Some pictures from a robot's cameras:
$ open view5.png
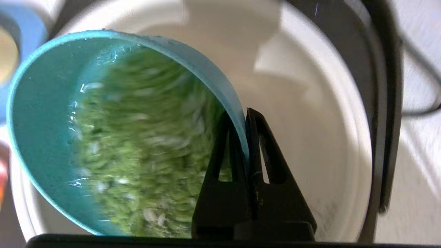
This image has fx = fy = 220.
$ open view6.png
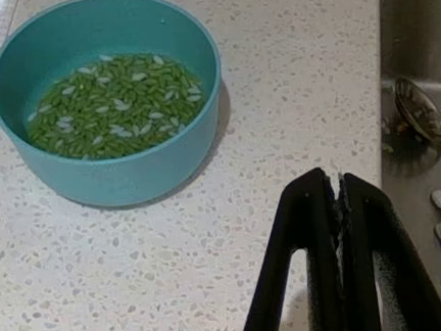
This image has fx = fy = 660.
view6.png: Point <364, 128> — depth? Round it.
38 centimeters
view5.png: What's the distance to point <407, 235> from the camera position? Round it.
28 centimeters
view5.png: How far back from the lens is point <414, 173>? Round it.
28 centimeters
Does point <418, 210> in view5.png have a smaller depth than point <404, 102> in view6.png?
yes
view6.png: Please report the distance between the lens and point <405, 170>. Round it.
61 centimeters
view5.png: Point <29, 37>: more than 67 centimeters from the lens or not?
no
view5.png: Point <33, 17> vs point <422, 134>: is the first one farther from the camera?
yes
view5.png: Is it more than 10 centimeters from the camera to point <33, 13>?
yes
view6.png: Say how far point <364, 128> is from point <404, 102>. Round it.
28 centimeters
